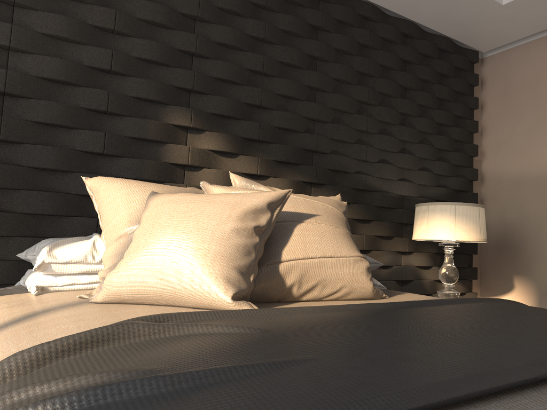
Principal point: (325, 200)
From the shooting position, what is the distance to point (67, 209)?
2.08 m

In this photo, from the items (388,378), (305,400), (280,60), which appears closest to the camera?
(305,400)

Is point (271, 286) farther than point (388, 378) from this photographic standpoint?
Yes

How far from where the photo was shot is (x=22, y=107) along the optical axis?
2021mm

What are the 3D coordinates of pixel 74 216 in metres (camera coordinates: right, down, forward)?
(-1.13, 0.07, 2.11)

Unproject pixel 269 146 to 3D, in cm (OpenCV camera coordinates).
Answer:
(-32, -32, 272)

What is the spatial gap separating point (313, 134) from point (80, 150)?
1295 mm

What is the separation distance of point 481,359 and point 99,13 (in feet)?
7.38

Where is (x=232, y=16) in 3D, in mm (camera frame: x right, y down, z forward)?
(-520, -1038, 2648)

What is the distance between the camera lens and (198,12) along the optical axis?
2.50m

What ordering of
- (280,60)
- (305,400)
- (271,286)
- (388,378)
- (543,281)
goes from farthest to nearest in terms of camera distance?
(543,281)
(280,60)
(271,286)
(388,378)
(305,400)

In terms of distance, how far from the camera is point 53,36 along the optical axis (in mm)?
2104

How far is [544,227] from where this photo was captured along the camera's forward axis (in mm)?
3494

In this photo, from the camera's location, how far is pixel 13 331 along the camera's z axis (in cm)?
114

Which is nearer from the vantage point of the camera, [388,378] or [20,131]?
[388,378]

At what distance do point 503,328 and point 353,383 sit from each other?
0.59 m

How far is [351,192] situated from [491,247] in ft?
4.91

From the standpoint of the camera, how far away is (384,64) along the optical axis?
3.29 meters

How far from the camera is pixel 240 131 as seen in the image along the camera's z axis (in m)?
2.62

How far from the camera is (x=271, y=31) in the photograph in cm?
275

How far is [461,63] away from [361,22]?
1.03m

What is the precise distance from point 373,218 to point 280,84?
107cm

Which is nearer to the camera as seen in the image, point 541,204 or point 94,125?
point 94,125
